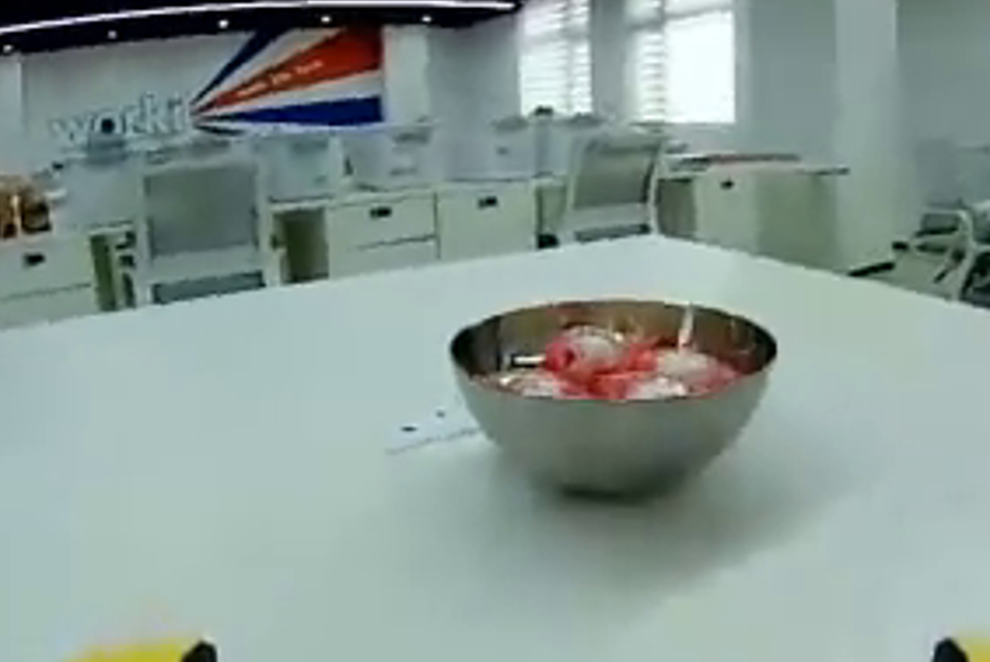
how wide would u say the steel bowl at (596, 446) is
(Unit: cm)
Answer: The steel bowl at (596, 446) has a width of 16.2 cm.
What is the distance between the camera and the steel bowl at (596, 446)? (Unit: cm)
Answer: From the lens, the steel bowl at (596, 446) is about 38.9 cm away.
